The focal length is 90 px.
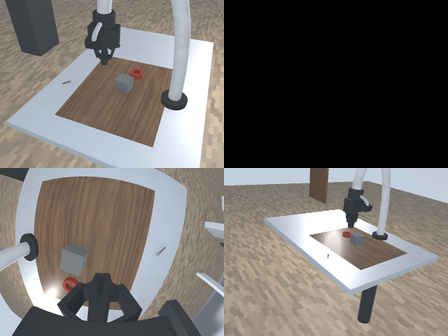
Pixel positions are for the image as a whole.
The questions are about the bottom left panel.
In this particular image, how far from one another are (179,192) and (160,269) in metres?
0.26

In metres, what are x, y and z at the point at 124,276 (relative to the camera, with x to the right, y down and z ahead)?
(0.035, 0.070, 0.243)

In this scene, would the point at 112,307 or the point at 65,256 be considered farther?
the point at 112,307

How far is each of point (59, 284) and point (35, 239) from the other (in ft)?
0.54

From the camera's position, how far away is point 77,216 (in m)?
0.19

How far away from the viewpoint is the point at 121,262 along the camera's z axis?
0.23 metres

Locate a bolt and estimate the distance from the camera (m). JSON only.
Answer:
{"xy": [160, 251], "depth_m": 0.219}

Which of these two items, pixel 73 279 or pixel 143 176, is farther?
pixel 73 279

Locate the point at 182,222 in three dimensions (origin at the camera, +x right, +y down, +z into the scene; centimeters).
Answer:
(22.0, -9.2, 20.1)

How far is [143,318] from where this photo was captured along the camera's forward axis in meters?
1.30

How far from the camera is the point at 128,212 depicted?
0.632ft

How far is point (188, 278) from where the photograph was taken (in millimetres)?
1067

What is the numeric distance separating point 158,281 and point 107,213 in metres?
0.26

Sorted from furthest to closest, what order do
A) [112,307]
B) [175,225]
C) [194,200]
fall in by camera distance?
1. [194,200]
2. [112,307]
3. [175,225]

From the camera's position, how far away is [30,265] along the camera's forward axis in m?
0.23

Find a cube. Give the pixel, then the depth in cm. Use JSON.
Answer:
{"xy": [73, 259], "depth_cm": 16.9}

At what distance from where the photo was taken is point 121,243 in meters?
0.21

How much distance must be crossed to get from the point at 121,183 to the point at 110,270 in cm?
22.6

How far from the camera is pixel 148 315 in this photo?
1283mm
